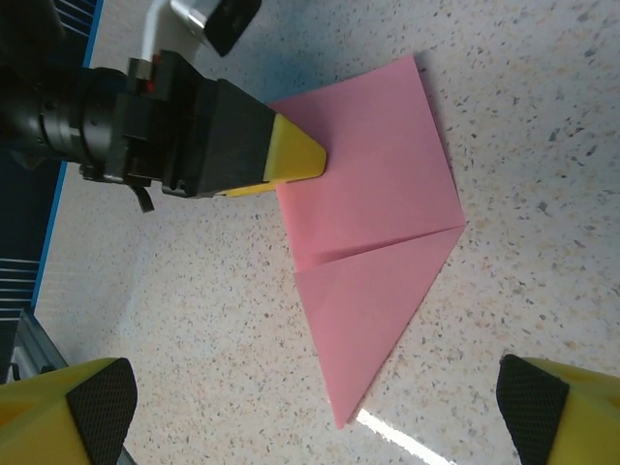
Robot, how far forward along the approach axis is the paper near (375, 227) from your fingertips (cm)? Answer in a sentence.
The forward distance from the fingertips along the approach axis to the paper is 12.4 cm.
How far do I need to slide sideways to line up with the paper (cm)? Answer in a sentence.
Measured sideways from the fingers, the position of the paper is 3.4 cm to the right.
